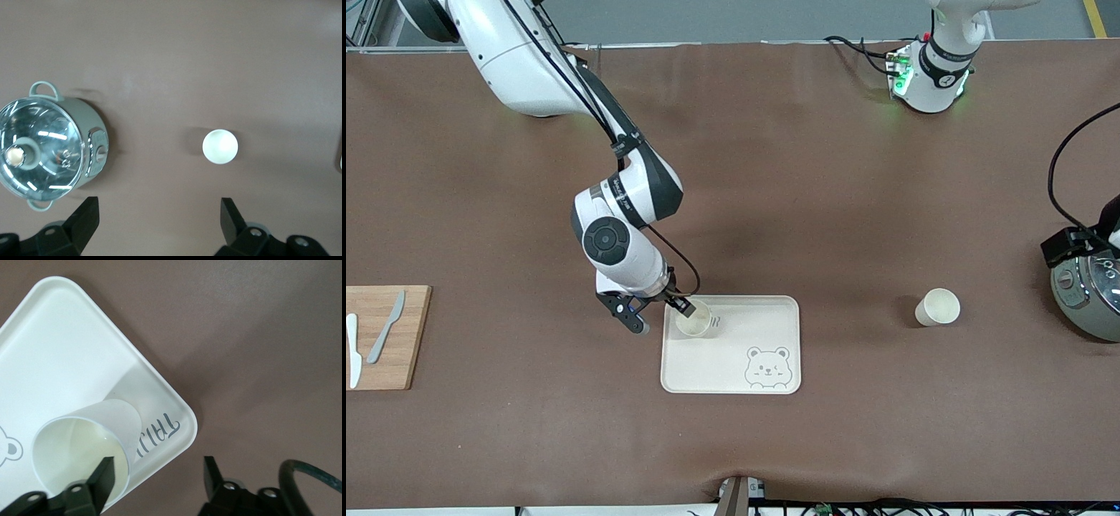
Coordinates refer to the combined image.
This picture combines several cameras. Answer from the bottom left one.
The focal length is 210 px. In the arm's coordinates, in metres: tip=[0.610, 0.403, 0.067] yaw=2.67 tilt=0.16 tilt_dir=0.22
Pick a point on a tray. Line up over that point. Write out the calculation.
Tray: at (63, 355)
Where the gripper would land: (168, 430)
Gap right in the picture ≈ -0.109 m
Gap up in the picture ≈ 0.082 m
Picture right, in the arm's axes = (cos(yaw), sin(yaw)) = (cos(2.67), sin(2.67)) = (-0.891, 0.454)
Picture up, in the arm's axes = (-sin(yaw), cos(yaw)) = (-0.454, -0.891)
Move = gap right * picture right + gap up * picture up = -0.109 * (-0.891, 0.454) + 0.082 * (-0.454, -0.891) = (0.060, -0.123) m
Target = tip + move = (0.610, 0.403) + (0.060, -0.123) = (0.670, 0.280) m
Distance to move = sqrt(0.060^2 + (-0.123)^2) = 0.137 m
Lined up to begin with (within 0.02 m)? 0.137 >= 0.02, so no
